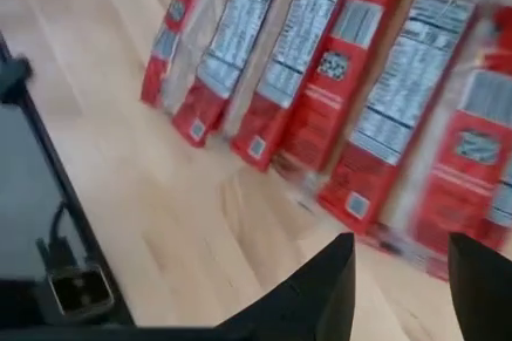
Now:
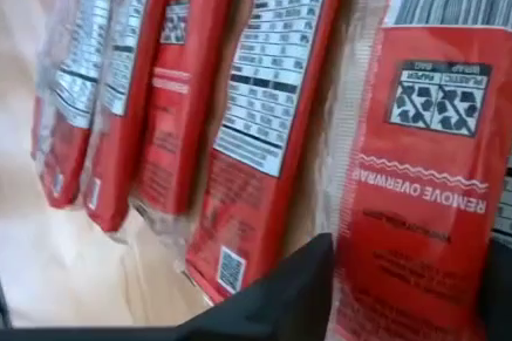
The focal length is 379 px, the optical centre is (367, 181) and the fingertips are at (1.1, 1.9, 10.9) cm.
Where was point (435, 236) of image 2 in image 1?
[468, 203]
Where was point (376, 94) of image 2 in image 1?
[455, 139]
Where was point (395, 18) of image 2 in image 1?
[464, 106]
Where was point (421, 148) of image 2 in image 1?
[467, 166]
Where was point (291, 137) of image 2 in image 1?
[405, 150]
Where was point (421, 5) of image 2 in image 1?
[477, 104]
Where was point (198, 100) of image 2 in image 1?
[342, 113]
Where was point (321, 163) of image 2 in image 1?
[414, 163]
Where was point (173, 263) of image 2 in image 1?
[286, 193]
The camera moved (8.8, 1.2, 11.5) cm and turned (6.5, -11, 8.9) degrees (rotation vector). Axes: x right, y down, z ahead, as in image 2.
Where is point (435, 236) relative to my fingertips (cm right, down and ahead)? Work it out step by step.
In image 1: (468, 203)
Lens distortion: small
With the camera's turn undone = (468, 203) rotated by (-6.5, 11, -8.9) degrees = (559, 227)
Parallax in x = 559 - 435 = 124 px
Pixels from centre = 559 - 367 = 192 px
Depth = (focal length * move right - pixels from centre * move ahead) / parallax = (379 * 8.8 - 192 * 11.5) / 124 = (3335.2 - 2208) / 124 = 1127.2 / 124 = 9.1 cm
Right of the camera = (x - centre x) * depth / focal length = (435 - 367) * 9.1 / 379 = 1.6 cm
Down from the camera = (y - centre y) * depth / focal length = (236 - 181) * 9.1 / 379 = 1.3 cm
From the fingertips = (right, down, depth) - fingertips = (1.6, 1.3, 9.1) - (1.1, 1.9, 10.9) = (0.5, -0.6, -1.8) cm
Between the fingers? maybe
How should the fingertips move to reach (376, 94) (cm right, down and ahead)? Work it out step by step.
In image 1: (455, 139)
Lens distortion: small
With the camera's turn undone = (455, 139) rotated by (-6.5, 11, -8.9) degrees = (530, 161)
Parallax in x = 530 - 376 = 154 px
Pixels from centre = 530 - 367 = 163 px
Depth = (focal length * move right - pixels from centre * move ahead) / parallax = (379 * 8.8 - 163 * 11.5) / 154 = (3335.2 - 1874.5) / 154 = 1460.7 / 154 = 9.5 cm
Right of the camera = (x - centre x) * depth / focal length = (376 - 367) * 9.5 / 379 = 0.2 cm
Down from the camera = (y - centre y) * depth / focal length = (94 - 181) * 9.5 / 379 = -2.2 cm
From the fingertips = (right, down, depth) - fingertips = (0.2, -2.2, 9.5) - (1.1, 1.9, 10.9) = (-0.9, -4.1, -1.4) cm
Between the fingers? no
